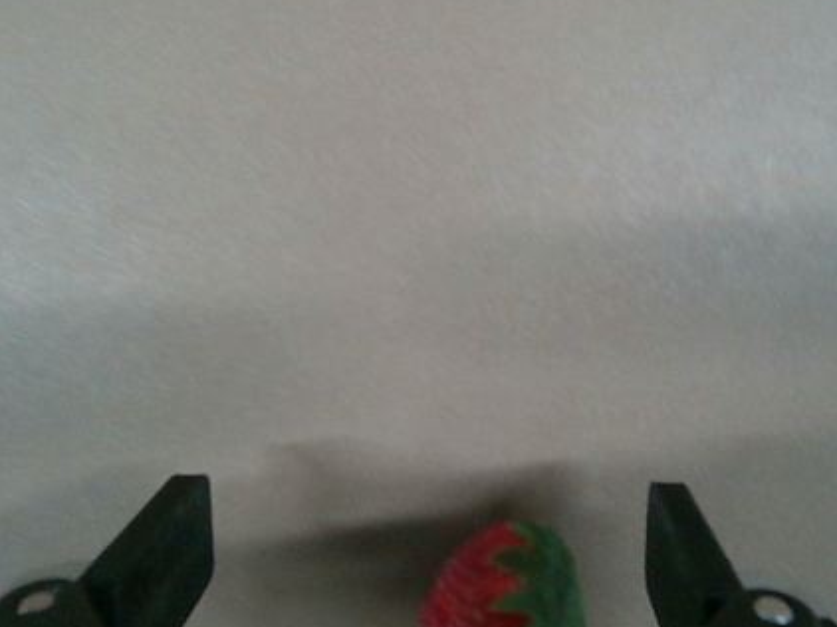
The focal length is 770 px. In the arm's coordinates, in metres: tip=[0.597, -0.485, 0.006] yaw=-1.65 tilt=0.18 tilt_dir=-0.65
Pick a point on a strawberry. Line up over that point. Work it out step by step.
Strawberry: pixel (504, 604)
Spot straight below the gripper: (428, 514)
Offset right in the image: about 0.014 m
Offset up in the image: about -0.012 m
Image right, in the arm's axes = (cos(yaw), sin(yaw)) = (cos(-1.65), sin(-1.65)) = (-0.079, -0.997)
Image up, in the arm's axes = (-sin(yaw), cos(yaw)) = (0.997, -0.079)
Move = offset right * image right + offset up * image up = 0.014 * (-0.079, -0.997) + (-0.012) * (0.997, -0.079) = (-0.013, -0.013) m
Target = tip + move = (0.597, -0.485) + (-0.013, -0.013) = (0.584, -0.498) m
Length of the move = sqrt((-0.013)^2 + (-0.013)^2) = 0.018 m
Lined up before moving (within 0.02 m)? 0.018 < 0.02, so yes
